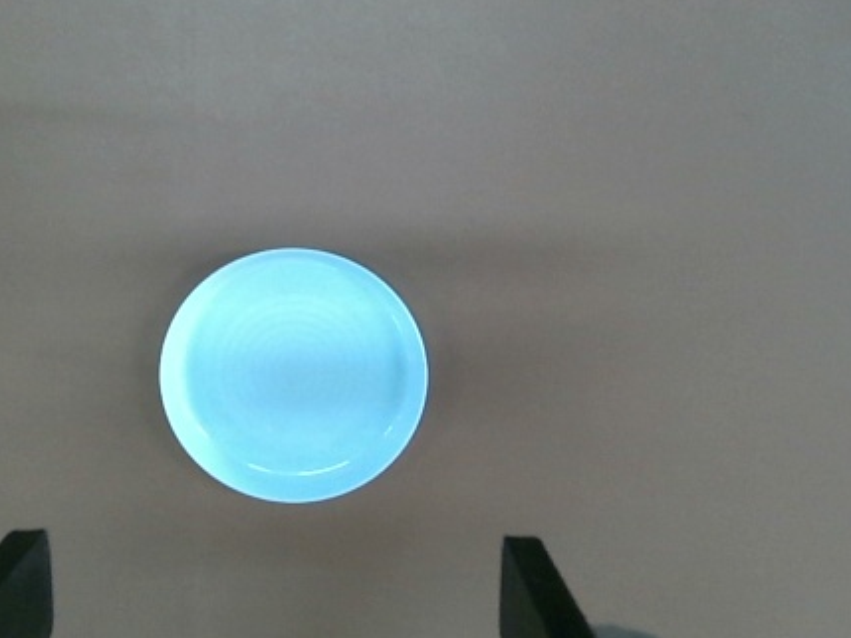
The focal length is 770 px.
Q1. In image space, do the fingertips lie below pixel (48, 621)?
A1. No.

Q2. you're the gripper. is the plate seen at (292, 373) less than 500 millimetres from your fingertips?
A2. Yes.

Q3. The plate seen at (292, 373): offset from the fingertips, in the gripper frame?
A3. 15 millimetres to the left, then 54 millimetres down, then 383 millimetres forward.

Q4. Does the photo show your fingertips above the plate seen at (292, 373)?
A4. No.

